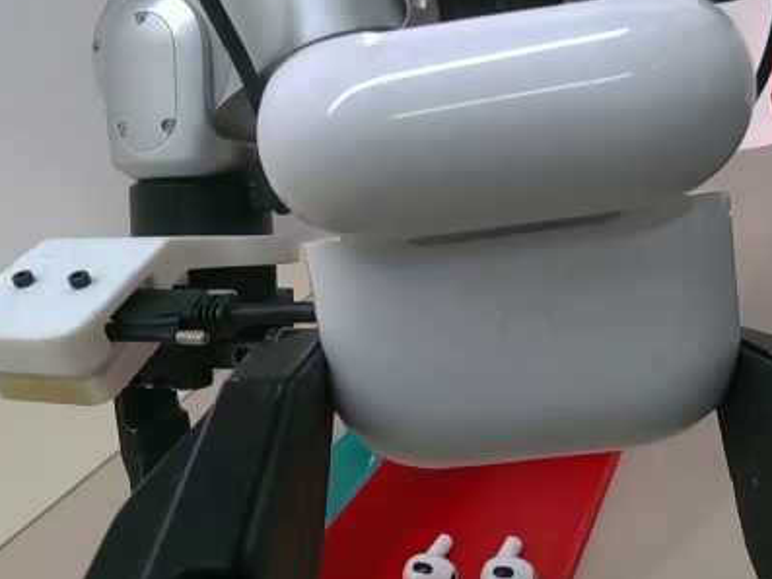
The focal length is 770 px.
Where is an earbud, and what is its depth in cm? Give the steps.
Position in the image: (508, 578)
Edge pixels: (483, 571), (533, 571)
Size in pixels = 533 - 483 = 50 px
True size ~ 1.5 cm
Distance from the camera = focal length * true size / size in pixels = 770 * 1.5 / 50 = 23.1 cm
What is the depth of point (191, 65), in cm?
23.2
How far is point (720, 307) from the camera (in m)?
0.086
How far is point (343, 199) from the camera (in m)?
0.077
